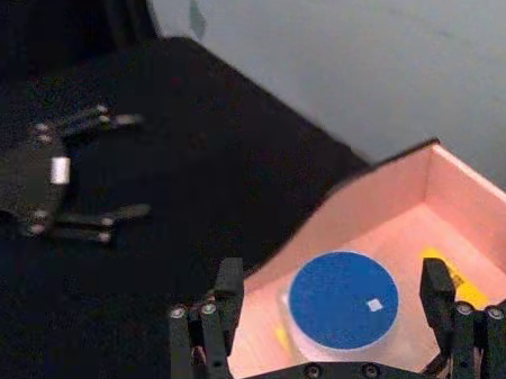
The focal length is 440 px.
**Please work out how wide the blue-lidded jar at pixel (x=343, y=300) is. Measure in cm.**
5.1 cm

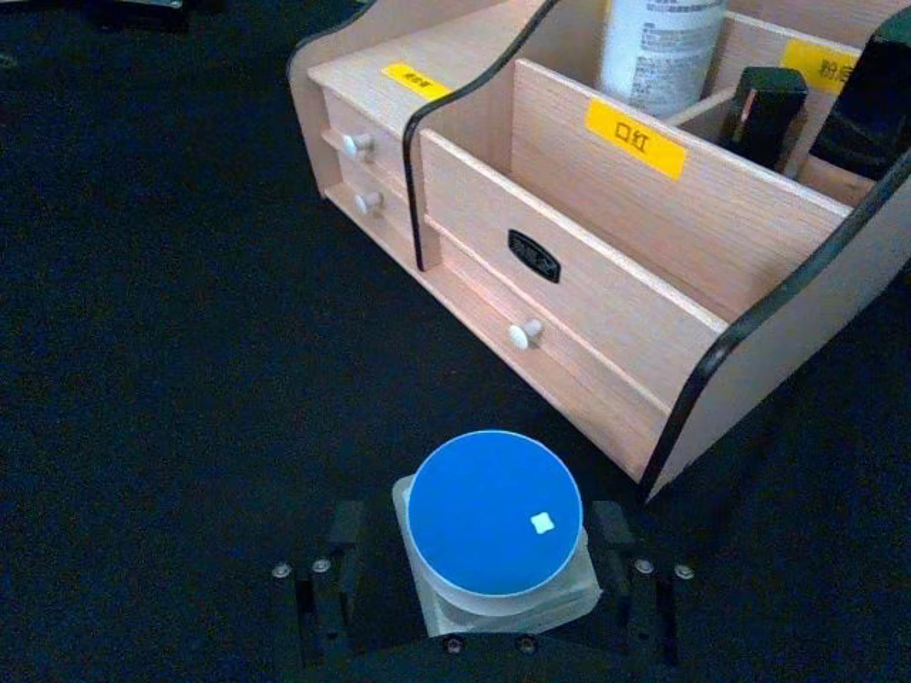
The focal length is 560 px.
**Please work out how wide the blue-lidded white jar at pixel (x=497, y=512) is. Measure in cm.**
5.2 cm

